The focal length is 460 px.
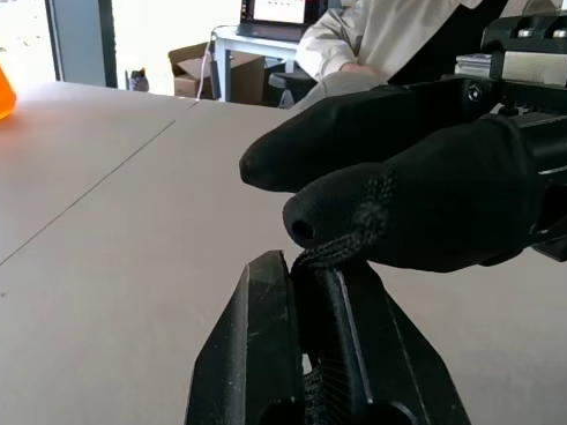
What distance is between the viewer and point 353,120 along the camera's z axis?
130 millimetres

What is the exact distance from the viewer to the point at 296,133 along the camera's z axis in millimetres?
125

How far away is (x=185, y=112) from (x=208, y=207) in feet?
0.847

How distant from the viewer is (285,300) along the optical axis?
0.073 metres

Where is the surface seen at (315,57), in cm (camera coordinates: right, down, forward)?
(7.2, -35.5, 106.5)

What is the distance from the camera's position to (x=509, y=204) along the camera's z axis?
0.080m

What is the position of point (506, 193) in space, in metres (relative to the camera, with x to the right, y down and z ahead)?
(0.037, -0.003, 0.079)

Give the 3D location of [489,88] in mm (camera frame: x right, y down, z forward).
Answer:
(60, -36, 140)

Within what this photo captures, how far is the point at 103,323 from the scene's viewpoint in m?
0.239

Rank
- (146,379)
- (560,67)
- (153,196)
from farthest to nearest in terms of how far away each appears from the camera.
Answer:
(153,196)
(146,379)
(560,67)

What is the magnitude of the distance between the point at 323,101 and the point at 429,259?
0.223ft

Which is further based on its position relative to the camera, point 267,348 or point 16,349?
point 16,349

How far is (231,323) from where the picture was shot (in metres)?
0.072

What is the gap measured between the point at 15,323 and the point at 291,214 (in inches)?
8.61

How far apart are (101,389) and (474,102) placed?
19.2cm

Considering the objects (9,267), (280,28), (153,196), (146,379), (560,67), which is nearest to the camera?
(560,67)

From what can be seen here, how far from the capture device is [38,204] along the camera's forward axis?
345mm

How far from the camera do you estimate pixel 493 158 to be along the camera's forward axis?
0.079m

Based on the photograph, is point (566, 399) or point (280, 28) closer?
point (566, 399)

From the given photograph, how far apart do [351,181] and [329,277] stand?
1.6cm

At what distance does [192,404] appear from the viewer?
0.203 ft

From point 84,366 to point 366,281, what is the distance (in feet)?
0.610

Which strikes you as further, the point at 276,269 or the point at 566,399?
the point at 566,399
